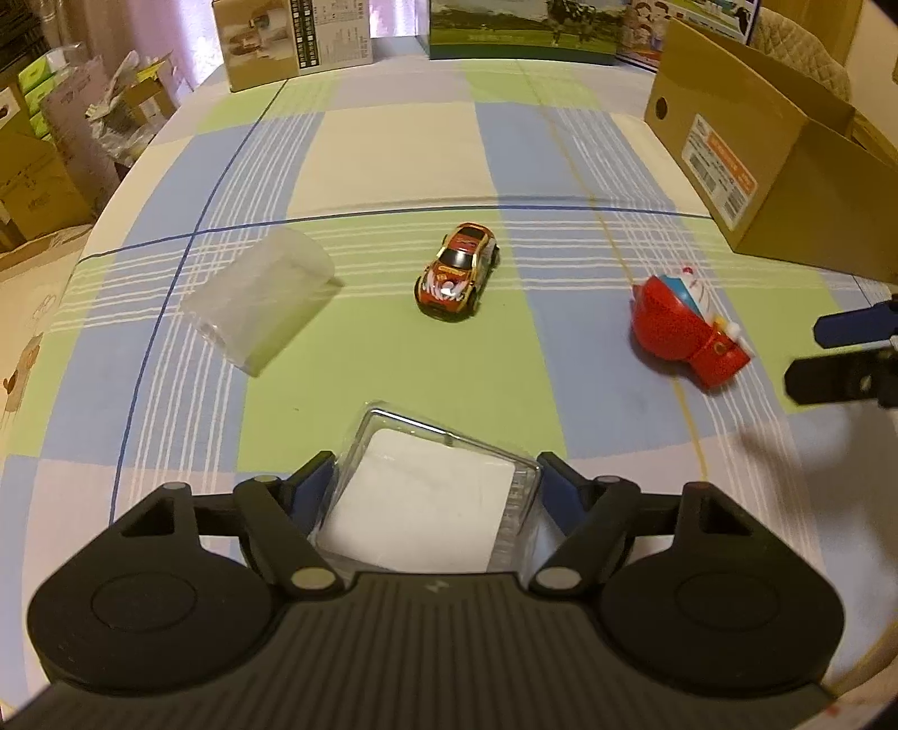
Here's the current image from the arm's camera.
1. What is the position of the toy car expressed in the camera frame? Axes: x right, y down, z forward. Answer in centimetres.
(0.9, -4.4, 21.0)
